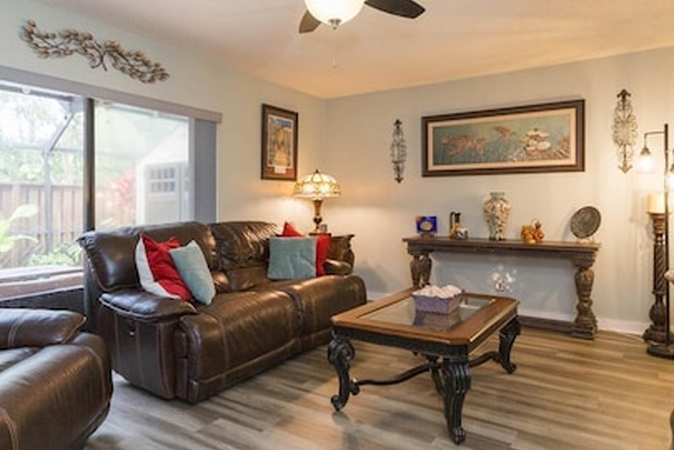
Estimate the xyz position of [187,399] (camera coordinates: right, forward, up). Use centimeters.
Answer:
(-87, 266, -99)

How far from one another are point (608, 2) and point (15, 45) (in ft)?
12.8

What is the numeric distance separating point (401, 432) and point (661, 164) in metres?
3.43

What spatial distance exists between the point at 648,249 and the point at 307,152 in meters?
3.48

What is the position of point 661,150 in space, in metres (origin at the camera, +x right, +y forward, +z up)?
(2.74, 4.31, 0.64)

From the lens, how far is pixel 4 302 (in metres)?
2.88

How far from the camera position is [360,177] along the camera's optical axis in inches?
226

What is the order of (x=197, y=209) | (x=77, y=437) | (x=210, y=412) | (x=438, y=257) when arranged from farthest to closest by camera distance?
(x=438, y=257)
(x=197, y=209)
(x=210, y=412)
(x=77, y=437)

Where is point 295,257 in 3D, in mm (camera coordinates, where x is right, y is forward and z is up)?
(-378, 4079, -277)

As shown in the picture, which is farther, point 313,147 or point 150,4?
point 313,147

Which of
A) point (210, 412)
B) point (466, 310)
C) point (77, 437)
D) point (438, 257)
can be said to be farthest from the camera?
point (438, 257)

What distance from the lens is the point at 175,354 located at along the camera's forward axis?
2649 millimetres

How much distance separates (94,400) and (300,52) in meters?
3.16

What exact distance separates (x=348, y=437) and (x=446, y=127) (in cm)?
364

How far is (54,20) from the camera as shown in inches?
118

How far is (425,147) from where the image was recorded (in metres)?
5.26

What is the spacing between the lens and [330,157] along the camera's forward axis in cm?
594

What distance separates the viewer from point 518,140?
15.8 feet

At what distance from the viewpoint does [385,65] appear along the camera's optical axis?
4541 mm

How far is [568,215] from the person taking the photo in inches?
184

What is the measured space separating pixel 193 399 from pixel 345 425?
86 centimetres

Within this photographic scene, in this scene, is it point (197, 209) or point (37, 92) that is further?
point (197, 209)
